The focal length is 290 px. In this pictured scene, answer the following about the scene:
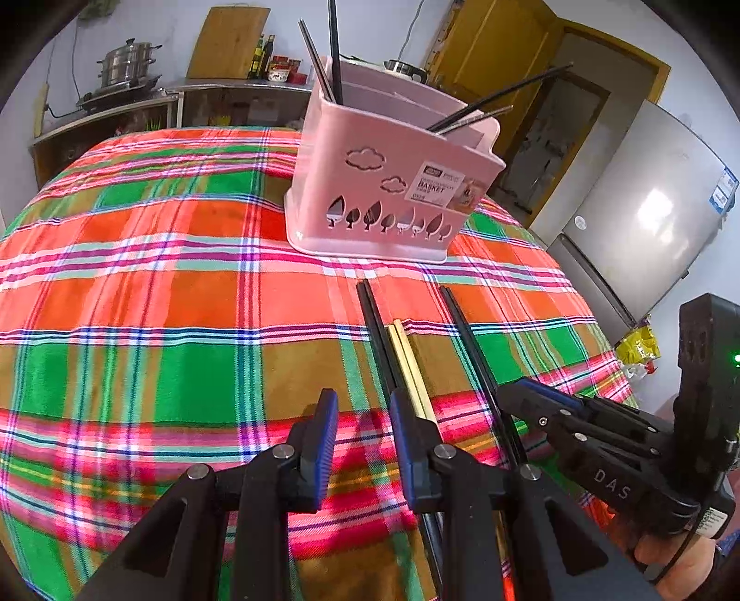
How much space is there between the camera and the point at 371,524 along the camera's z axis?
105 millimetres

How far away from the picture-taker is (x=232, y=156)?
0.825 ft

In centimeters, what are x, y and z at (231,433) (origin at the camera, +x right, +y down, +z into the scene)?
(-6.2, 5.0, 11.2)

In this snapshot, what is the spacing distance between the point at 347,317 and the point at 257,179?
171mm

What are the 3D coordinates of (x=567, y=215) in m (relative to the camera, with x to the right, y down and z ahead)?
(1.998, -1.076, 2.169)

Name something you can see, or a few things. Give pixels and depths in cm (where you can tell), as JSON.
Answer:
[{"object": "plaid tablecloth", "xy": [138, 296], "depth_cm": 13.0}, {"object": "fridge", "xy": [648, 222]}, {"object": "pink basket", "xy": [393, 184], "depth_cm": 17.7}]

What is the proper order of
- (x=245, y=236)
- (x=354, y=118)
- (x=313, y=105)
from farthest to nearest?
(x=245, y=236)
(x=313, y=105)
(x=354, y=118)

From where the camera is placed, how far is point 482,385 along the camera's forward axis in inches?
6.94

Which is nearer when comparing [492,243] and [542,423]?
[542,423]

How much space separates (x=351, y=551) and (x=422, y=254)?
224mm

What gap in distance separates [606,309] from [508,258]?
0.856 meters

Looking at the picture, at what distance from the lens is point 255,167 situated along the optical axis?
0.792 feet

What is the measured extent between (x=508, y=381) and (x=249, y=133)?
1.631ft

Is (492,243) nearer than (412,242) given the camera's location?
No

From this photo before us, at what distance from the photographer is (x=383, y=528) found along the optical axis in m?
0.105

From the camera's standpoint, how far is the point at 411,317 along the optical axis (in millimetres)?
191

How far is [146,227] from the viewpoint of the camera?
0.161 meters

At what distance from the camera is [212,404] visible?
116 mm
